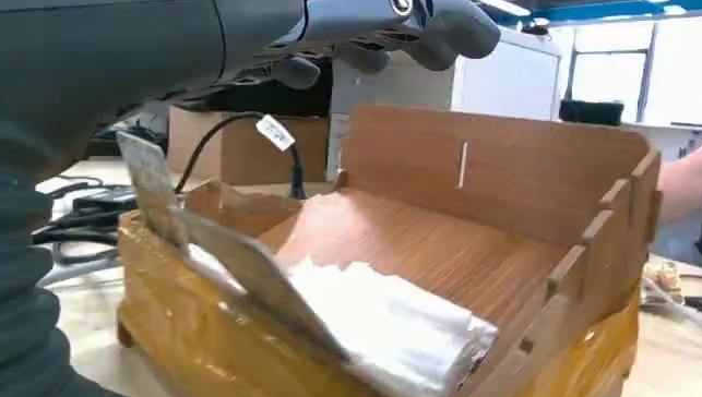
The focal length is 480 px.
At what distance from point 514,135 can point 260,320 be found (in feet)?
0.528

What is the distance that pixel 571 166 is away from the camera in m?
0.227

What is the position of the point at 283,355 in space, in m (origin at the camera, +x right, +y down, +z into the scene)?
(-0.021, 0.048, 0.150)

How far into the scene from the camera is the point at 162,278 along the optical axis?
0.697 ft

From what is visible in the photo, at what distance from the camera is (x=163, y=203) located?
0.213 m

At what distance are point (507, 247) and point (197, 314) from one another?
15.2 cm

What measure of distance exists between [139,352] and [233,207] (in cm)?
9.5

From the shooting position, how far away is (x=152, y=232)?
232 millimetres

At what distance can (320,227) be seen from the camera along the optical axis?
0.302 metres

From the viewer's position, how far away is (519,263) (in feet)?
0.763

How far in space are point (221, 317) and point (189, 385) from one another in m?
0.047

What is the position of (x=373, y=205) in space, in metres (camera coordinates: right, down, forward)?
(0.015, 0.004, 0.309)

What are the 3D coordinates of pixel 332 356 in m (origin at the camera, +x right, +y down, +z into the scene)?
(-0.005, 0.044, 0.136)

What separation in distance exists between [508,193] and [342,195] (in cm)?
11.8

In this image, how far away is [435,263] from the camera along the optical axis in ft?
0.814

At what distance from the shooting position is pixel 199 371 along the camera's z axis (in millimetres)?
194

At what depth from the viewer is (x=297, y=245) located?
0.292m

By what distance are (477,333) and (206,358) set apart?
105 mm
